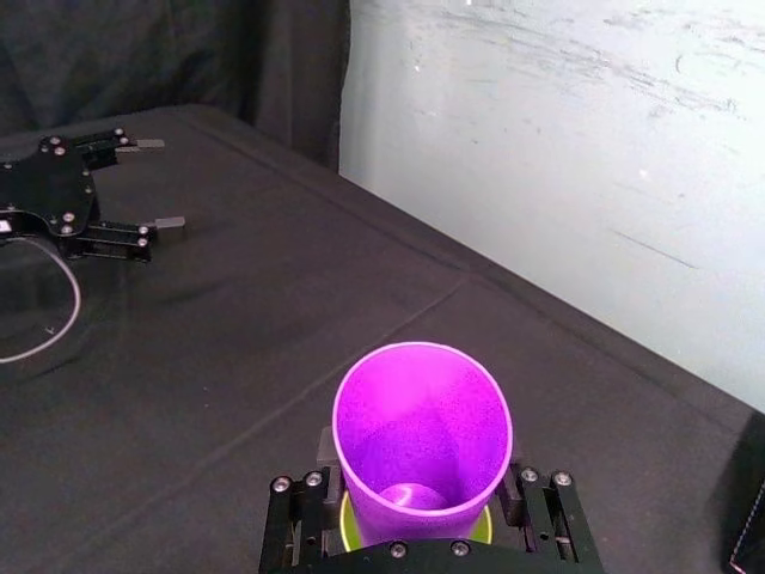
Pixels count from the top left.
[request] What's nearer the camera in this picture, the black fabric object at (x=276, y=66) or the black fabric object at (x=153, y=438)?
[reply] the black fabric object at (x=153, y=438)
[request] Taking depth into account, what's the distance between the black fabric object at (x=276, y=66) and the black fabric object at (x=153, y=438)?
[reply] 692 mm
